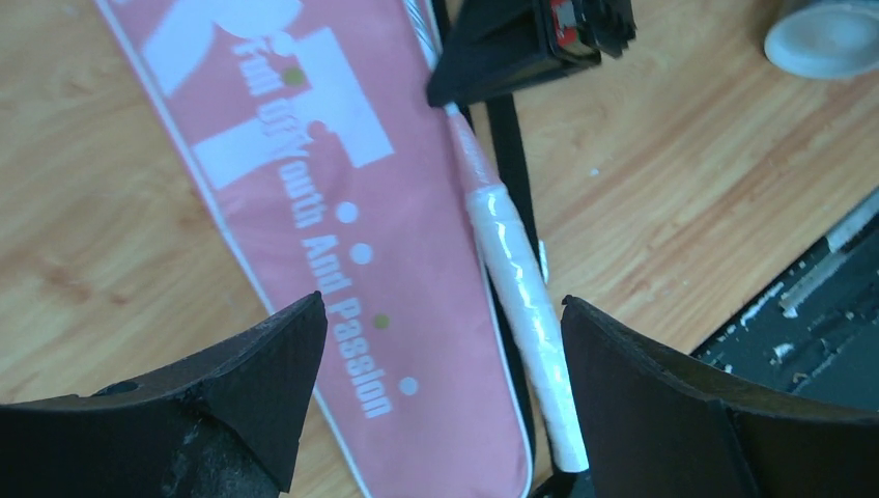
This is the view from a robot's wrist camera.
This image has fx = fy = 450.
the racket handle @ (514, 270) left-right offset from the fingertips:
0.04 m to the right
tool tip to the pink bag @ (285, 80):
0.18 m
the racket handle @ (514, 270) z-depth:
0.24 m
